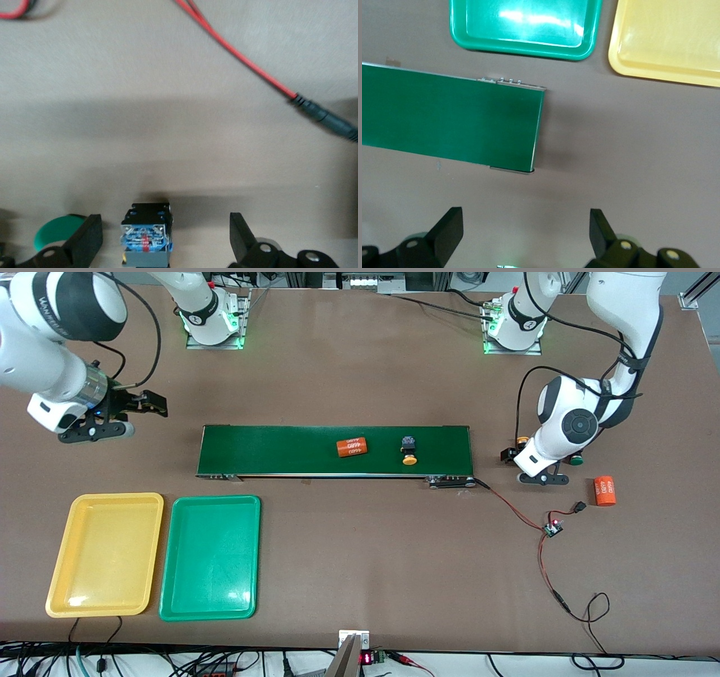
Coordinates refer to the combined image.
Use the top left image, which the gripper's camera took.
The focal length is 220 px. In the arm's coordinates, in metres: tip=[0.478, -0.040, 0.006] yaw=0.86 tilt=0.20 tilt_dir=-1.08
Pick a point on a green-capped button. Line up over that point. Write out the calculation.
Green-capped button: at (55, 236)
Spot straight below the gripper: (167, 218)
Gap right in the image ≈ -0.088 m
Gap up in the image ≈ -0.015 m
Image right, in the arm's axes = (cos(yaw), sin(yaw)) = (cos(0.86), sin(0.86)) = (0.652, 0.758)
Image up, in the arm's axes = (-sin(yaw), cos(yaw)) = (-0.758, 0.652)
Move = gap right × image right + gap up × image up = -0.088 × (0.652, 0.758) + (-0.015) × (-0.758, 0.652) = (-0.046, -0.076) m
New position = tip + move = (0.478, -0.040) + (-0.046, -0.076) = (0.432, -0.116) m
Length of the move = √((-0.046)² + (-0.076)²) = 0.089 m
Lined up before the move (within 0.02 m)? 0.089 ≥ 0.02, so no
